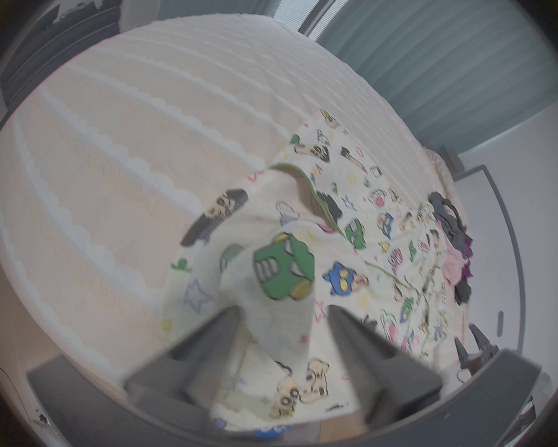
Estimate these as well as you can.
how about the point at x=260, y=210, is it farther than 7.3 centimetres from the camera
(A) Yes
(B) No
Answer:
A
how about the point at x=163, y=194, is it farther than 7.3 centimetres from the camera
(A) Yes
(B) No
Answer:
A
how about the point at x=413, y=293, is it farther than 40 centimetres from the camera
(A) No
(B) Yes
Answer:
A
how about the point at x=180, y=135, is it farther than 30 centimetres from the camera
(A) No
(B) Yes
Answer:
A
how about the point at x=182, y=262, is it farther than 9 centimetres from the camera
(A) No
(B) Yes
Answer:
B
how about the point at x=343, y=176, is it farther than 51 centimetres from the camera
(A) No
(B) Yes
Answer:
A
